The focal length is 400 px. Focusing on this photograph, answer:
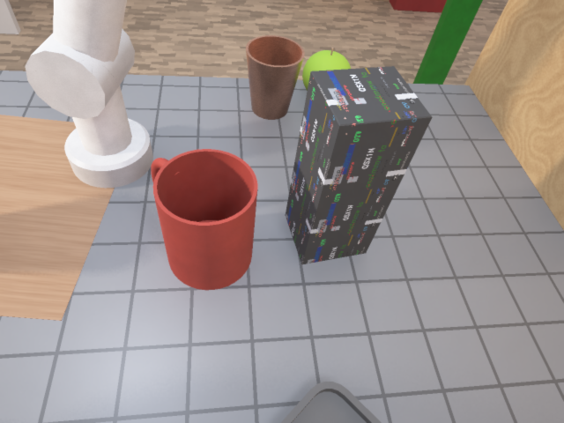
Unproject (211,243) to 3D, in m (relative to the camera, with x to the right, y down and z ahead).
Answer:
(-0.058, 0.026, 0.329)

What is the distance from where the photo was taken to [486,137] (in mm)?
587

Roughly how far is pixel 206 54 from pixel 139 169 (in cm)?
143.7

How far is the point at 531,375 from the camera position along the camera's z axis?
37.1cm

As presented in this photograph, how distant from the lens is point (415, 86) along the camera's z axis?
2.135 ft

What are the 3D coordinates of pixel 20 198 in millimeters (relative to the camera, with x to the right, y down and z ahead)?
(-281, -14, 434)

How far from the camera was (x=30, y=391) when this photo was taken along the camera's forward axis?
1.050 feet

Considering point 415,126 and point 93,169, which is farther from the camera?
point 93,169

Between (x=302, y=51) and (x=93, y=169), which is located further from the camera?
(x=302, y=51)

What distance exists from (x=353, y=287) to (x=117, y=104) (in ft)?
0.993

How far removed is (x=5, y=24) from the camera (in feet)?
5.385

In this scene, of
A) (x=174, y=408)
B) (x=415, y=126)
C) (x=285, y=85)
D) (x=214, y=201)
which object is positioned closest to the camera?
(x=415, y=126)

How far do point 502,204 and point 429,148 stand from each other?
119 millimetres

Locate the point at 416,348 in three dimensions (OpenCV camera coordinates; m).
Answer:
(0.125, 0.128, 0.375)

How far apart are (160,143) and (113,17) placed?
0.196 meters

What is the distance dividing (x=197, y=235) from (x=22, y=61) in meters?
1.683

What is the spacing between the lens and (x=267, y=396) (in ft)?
1.103

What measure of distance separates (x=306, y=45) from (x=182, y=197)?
167.4 cm

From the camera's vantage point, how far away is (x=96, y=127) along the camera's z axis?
0.408m

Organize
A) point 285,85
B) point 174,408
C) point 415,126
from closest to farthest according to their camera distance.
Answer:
1. point 415,126
2. point 174,408
3. point 285,85

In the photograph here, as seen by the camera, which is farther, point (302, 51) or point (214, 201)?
point (302, 51)

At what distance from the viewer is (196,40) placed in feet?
5.889

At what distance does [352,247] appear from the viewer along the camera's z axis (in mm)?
417
